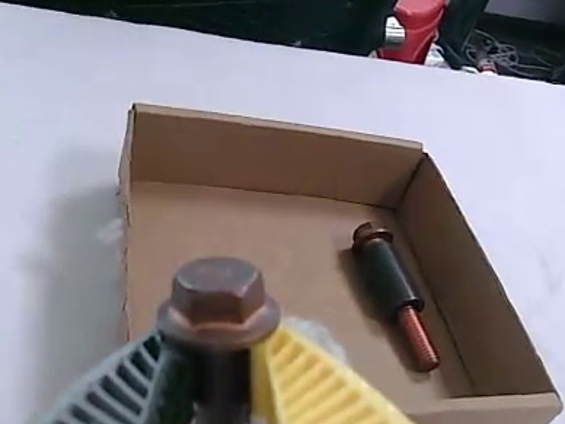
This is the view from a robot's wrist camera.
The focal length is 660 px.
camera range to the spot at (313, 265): 0.301 metres
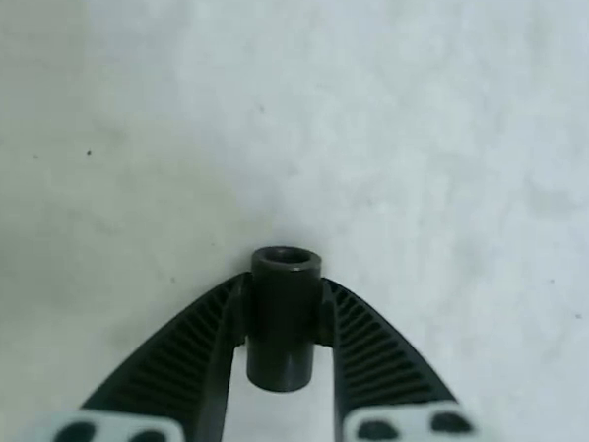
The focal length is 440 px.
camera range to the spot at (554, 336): 0.128 metres
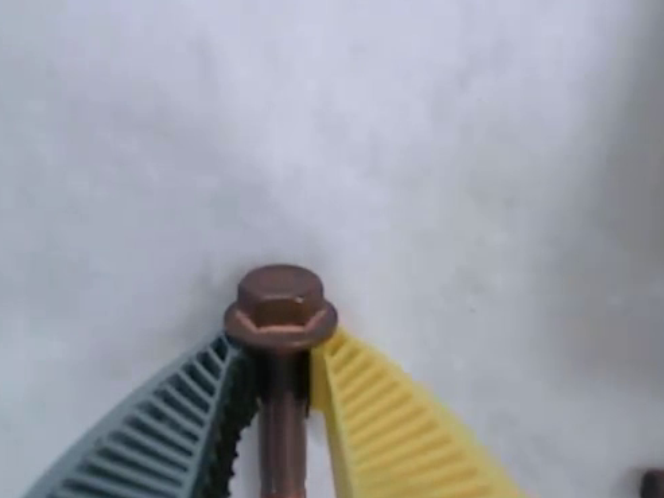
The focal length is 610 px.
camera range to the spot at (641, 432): 0.132 metres
